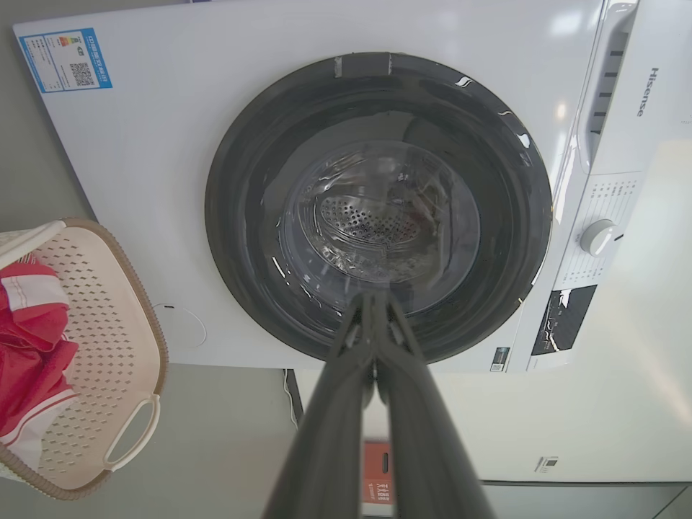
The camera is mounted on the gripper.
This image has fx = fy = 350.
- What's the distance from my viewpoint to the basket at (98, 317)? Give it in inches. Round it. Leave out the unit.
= 22
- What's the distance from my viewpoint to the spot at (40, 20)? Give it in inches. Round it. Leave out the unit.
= 21
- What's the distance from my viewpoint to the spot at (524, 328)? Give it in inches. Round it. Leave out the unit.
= 27
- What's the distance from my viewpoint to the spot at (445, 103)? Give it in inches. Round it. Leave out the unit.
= 18
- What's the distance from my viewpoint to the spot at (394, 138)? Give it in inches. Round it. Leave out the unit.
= 20
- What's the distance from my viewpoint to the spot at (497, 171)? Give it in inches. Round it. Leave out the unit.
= 19
